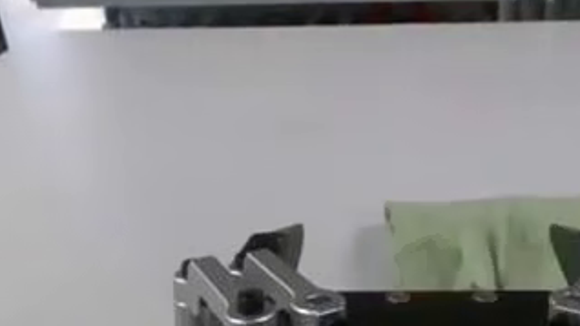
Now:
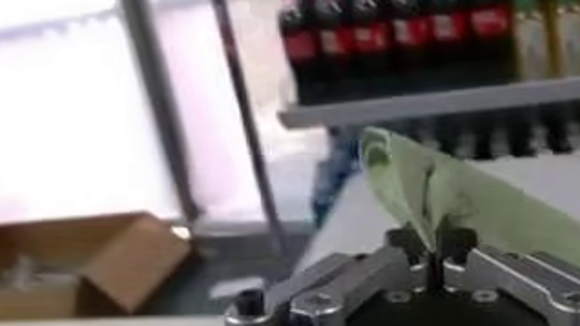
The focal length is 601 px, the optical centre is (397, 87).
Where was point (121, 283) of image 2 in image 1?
out of view
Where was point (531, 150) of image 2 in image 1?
hidden
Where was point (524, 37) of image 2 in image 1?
out of view
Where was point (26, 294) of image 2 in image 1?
out of view
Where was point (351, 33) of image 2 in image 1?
out of view
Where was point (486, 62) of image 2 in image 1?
out of view
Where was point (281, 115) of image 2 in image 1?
out of view
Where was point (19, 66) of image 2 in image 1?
out of view
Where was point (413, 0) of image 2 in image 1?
out of view
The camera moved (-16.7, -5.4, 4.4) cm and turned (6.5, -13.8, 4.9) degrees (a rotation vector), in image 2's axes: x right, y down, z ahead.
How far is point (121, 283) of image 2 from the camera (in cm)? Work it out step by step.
Match in image 1: out of view, so can't triangulate
Estimated depth: about 179.7 cm
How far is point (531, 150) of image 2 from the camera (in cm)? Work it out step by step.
Match in image 1: hidden, so can't triangulate
Estimated depth: about 118.6 cm
